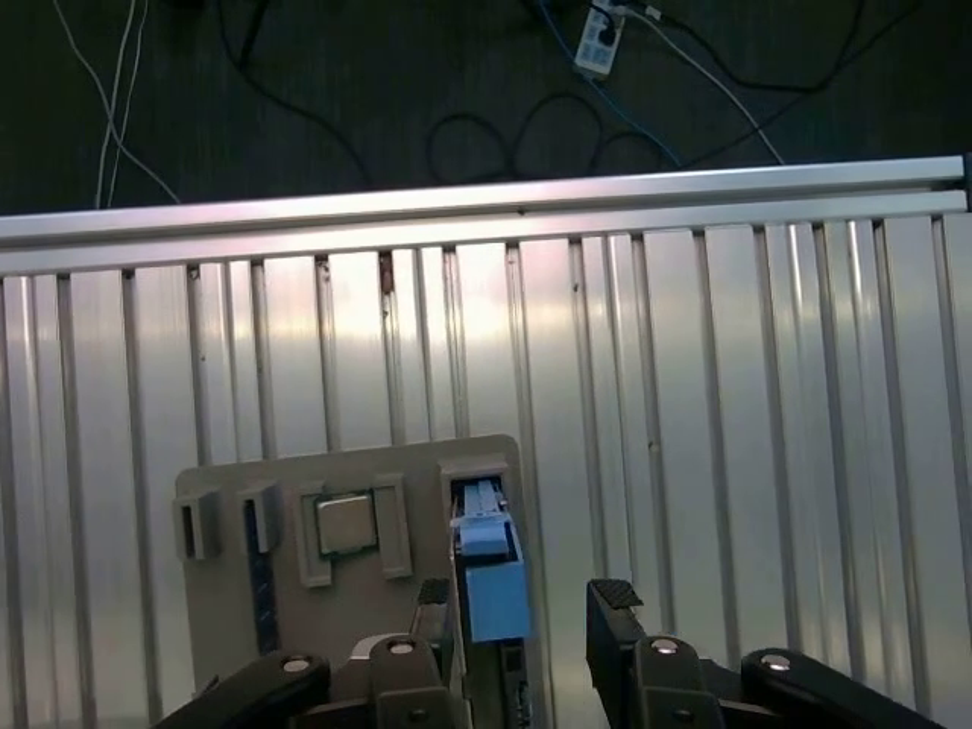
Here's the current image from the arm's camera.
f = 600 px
**Question:** What is the depth value of the silver chip at (347, 523)? Round it.
**Answer:** It's about 14 inches away.

**Question:** Quick check: the silver chip at (347, 523) wider than 2.7 inches? Yes or no?
**Answer:** no

